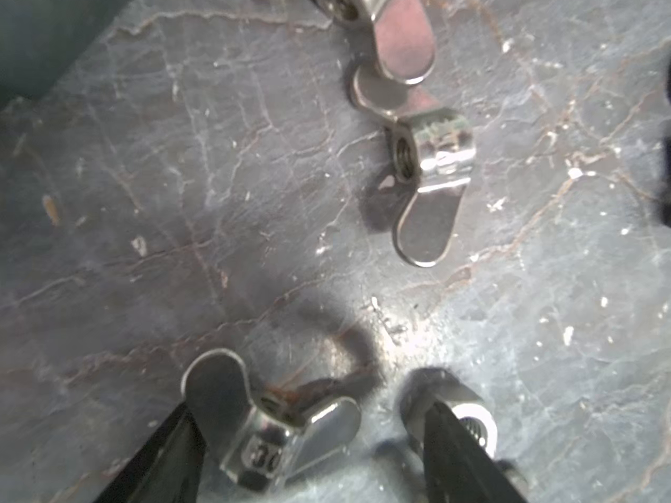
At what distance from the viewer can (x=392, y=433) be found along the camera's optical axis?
0.120m

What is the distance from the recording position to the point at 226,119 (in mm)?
90

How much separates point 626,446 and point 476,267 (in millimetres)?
101

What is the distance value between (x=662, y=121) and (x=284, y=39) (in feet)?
0.470

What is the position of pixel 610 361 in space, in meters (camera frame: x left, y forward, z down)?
(-0.103, 0.146, 0.038)

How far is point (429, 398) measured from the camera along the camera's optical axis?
117 mm

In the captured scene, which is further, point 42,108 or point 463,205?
point 463,205

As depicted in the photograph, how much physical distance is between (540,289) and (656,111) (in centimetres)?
7.7

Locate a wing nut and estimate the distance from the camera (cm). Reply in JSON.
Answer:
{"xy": [262, 444], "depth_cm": 9.4}

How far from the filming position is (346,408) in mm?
109

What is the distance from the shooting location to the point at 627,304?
0.476 feet

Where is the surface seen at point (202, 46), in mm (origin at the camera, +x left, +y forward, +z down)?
(35, 86, -50)

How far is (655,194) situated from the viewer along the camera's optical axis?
0.142m

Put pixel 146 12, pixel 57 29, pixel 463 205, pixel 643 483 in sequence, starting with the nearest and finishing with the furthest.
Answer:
pixel 57 29
pixel 146 12
pixel 463 205
pixel 643 483

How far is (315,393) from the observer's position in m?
0.110

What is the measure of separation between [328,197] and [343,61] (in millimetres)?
36

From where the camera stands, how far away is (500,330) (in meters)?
0.128
